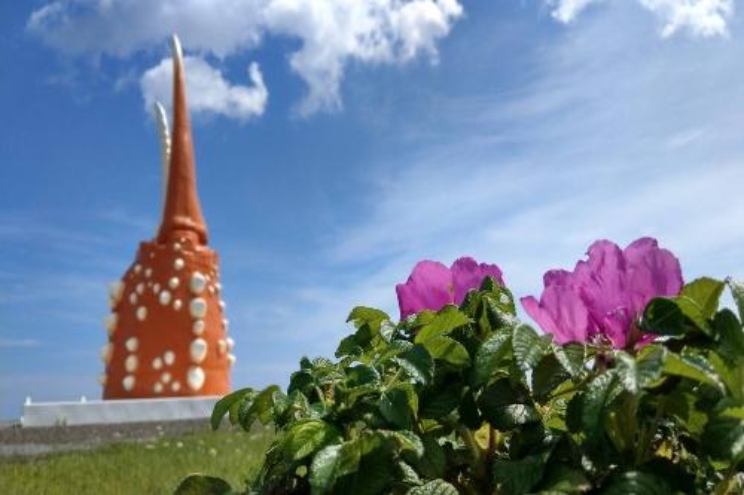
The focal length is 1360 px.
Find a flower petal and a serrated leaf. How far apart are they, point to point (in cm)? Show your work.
Flower petal: pixel (560, 314), depth ~ 67.5 cm
Serrated leaf: pixel (595, 406), depth ~ 59.9 cm
Difference in the image plane ~ 3.7 cm
Depth difference = 67.5 - 59.9 = 7.6 cm
Straight-line distance = sqrt(difference in the image plane**2 + depth difference**2) = sqrt(3.7**2 + 7.6**2) = 8.5 cm
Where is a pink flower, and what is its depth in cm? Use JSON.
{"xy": [606, 293], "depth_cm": 67.5}
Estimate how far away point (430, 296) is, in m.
0.768
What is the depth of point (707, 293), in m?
0.656
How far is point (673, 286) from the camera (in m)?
0.667
